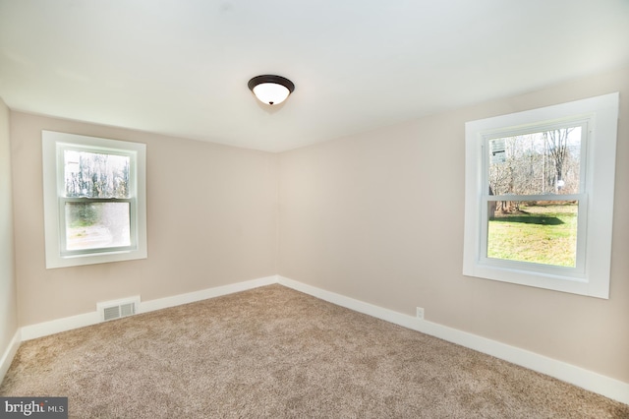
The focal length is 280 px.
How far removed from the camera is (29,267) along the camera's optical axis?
2904mm

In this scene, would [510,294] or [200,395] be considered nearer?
[200,395]

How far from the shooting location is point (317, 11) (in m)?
1.39

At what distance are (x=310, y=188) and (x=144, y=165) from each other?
2280 mm

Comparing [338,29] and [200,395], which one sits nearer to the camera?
[338,29]

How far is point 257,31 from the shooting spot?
155cm

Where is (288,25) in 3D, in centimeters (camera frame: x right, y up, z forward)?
(-14, 100, 150)

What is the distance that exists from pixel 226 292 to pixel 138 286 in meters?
1.21

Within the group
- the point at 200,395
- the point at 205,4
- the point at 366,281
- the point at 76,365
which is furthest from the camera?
the point at 366,281

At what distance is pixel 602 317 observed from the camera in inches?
81.4

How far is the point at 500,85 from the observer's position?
2.24 m

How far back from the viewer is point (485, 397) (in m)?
2.00

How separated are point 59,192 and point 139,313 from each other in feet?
5.55

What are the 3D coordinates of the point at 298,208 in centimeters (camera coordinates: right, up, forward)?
(-27, 2, 458)

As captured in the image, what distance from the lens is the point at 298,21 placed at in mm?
1467

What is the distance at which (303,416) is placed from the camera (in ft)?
6.00

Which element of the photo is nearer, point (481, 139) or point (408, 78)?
point (408, 78)

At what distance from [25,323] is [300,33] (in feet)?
12.7

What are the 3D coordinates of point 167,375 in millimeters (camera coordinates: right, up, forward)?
(-1203, -1356, 2264)

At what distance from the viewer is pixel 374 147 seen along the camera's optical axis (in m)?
3.48

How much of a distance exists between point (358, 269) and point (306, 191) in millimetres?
1505

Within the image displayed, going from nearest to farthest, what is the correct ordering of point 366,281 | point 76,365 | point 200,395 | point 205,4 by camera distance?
point 205,4, point 200,395, point 76,365, point 366,281

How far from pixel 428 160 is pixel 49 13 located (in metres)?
3.07
